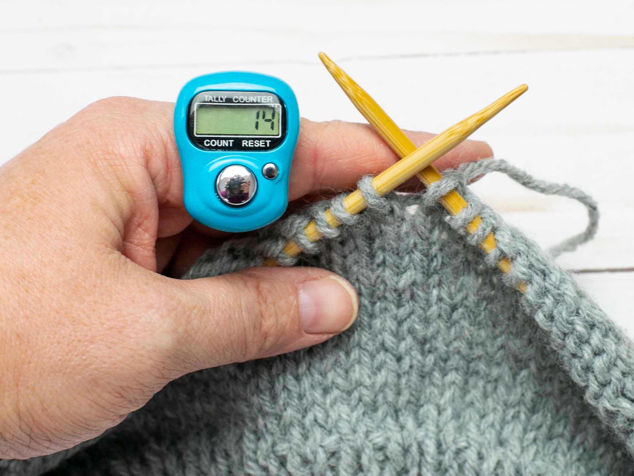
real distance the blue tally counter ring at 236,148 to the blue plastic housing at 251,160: 0.5 cm.
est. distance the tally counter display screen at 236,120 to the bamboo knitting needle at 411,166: 4.8 cm.
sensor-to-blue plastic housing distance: 24.5 cm.
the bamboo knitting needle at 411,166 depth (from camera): 25.5 cm.
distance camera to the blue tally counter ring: 24.6 cm.
